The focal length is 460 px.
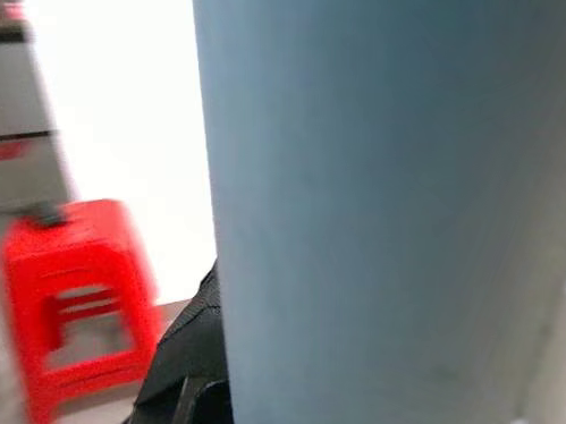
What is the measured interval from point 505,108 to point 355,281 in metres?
0.02

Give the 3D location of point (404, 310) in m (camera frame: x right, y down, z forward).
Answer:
(0.013, 0.010, 0.048)

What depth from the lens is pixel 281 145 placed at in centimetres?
4.6

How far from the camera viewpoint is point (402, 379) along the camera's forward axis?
0.05m

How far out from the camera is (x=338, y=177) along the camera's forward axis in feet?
0.15

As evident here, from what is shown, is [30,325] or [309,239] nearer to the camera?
[309,239]

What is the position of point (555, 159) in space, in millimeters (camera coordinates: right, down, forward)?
(25, -5, 40)

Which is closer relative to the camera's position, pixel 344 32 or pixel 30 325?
pixel 344 32

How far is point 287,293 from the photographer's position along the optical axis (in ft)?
0.17

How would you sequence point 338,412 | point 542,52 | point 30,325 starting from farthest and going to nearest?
1. point 30,325
2. point 338,412
3. point 542,52

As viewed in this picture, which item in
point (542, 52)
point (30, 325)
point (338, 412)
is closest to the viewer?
point (542, 52)

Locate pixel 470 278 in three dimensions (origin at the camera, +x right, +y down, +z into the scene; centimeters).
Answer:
(1.9, 0.7, 4.5)

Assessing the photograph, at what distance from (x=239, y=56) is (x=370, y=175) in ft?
0.06

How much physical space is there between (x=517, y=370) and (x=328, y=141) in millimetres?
33

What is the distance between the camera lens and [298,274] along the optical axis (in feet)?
0.17

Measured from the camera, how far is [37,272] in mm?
928

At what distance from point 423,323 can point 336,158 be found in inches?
0.79

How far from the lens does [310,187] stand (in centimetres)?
4.6

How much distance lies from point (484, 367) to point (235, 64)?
42 millimetres

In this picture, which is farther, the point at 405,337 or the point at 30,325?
the point at 30,325

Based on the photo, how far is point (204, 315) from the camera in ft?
0.24

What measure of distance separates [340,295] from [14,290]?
1.03 metres

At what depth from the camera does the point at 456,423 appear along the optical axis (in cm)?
5.4
